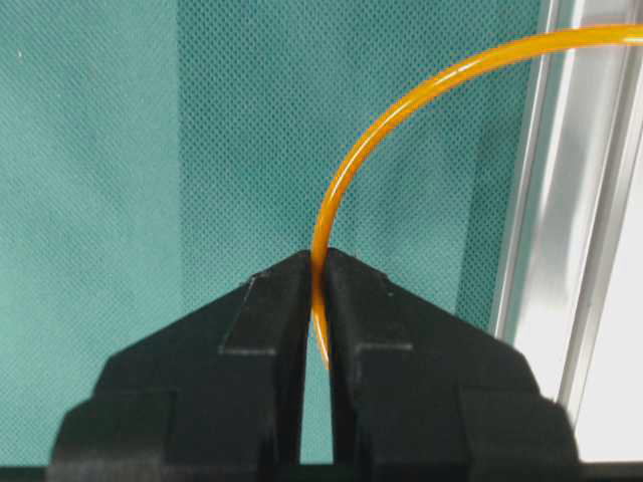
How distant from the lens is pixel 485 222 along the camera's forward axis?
0.182 meters

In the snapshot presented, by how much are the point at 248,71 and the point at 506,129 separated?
7.0 cm

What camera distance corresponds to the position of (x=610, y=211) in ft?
0.502

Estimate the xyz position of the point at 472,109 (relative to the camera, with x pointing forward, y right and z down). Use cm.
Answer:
(17.2, 4.1, -3.7)

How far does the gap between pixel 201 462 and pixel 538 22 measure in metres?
0.140

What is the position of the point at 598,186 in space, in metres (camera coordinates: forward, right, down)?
(0.150, 0.065, -0.015)

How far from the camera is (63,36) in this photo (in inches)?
6.90

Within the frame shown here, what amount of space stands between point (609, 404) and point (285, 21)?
0.132 meters

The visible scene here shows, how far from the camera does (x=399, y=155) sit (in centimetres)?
17.8

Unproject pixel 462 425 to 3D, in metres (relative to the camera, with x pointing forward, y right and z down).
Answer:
(0.072, 0.016, 0.019)

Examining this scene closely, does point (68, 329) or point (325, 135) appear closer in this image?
point (325, 135)

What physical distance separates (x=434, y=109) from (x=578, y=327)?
0.222 feet

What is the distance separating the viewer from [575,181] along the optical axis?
5.89 inches

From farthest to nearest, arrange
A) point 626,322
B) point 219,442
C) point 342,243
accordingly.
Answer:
1. point 342,243
2. point 626,322
3. point 219,442

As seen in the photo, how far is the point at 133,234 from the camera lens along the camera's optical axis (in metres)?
0.194

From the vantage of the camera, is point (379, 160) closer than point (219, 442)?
No

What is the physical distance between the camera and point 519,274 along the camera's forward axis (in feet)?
0.541

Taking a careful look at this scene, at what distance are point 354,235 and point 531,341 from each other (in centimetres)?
5.6

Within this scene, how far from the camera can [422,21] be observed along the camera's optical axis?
16.6 centimetres

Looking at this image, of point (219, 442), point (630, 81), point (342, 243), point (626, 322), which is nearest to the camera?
point (219, 442)

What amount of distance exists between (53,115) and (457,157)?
4.44 inches

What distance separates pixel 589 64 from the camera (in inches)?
5.53
